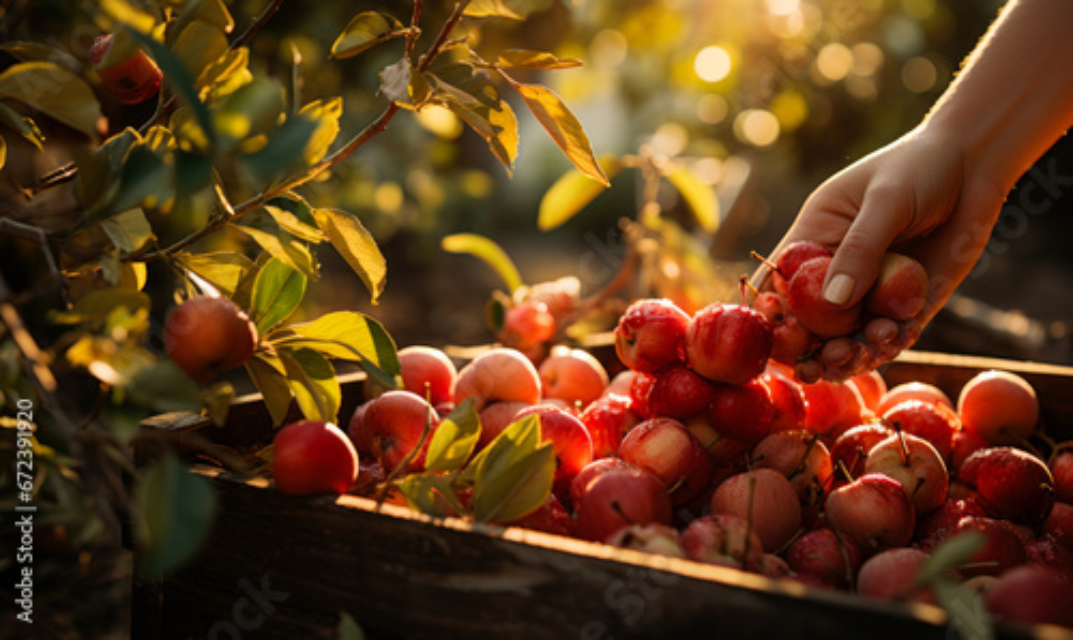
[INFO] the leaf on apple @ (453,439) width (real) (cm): 1.9
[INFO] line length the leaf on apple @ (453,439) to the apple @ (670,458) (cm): 12.9
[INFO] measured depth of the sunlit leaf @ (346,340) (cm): 51.9
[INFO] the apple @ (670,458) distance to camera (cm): 57.7
